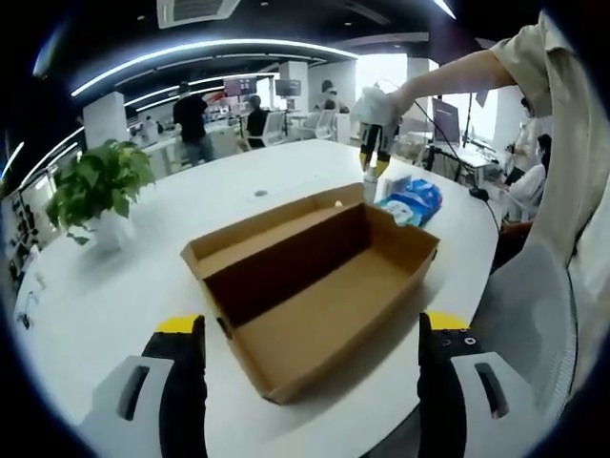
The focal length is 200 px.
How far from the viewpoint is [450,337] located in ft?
0.233

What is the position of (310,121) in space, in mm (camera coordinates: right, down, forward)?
(-37, -1693, 2920)

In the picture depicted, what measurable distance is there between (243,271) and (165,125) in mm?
6545

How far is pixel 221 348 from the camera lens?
0.213m

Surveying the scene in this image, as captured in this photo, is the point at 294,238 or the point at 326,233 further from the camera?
the point at 326,233

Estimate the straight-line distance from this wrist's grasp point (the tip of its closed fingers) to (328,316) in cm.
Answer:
15.6

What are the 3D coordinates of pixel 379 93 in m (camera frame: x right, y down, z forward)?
(0.120, -0.238, 0.288)

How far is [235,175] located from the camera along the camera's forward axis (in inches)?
28.83

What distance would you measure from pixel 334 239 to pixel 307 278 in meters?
0.076

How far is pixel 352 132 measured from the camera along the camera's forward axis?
14.255 ft

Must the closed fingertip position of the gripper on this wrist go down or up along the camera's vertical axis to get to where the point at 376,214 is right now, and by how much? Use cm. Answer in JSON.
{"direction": "up", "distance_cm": 7.3}

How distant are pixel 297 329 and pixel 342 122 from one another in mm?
4507

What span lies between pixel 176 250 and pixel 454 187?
36.69 inches

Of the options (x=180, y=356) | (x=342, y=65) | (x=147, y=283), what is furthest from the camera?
(x=342, y=65)

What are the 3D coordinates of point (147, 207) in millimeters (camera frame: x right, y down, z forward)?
(-607, -73, 552)

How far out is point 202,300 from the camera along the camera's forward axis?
0.276 m

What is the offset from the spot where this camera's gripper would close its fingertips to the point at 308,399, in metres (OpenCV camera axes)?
(-0.002, 0.143, 0.041)

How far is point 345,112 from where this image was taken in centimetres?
438.2

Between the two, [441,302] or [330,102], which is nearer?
[441,302]

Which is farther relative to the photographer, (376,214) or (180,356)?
(376,214)

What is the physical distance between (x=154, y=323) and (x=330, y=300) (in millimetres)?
292

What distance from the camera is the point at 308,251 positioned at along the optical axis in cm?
30.2

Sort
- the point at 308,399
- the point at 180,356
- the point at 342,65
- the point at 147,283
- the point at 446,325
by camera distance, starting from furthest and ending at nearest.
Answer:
the point at 342,65, the point at 147,283, the point at 308,399, the point at 446,325, the point at 180,356

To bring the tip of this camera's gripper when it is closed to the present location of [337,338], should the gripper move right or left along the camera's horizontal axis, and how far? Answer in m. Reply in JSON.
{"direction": "right", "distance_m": 0.035}

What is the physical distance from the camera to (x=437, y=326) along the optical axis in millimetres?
83

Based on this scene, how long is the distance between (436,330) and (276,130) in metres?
3.062

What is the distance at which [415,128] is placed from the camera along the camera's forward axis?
382.9cm
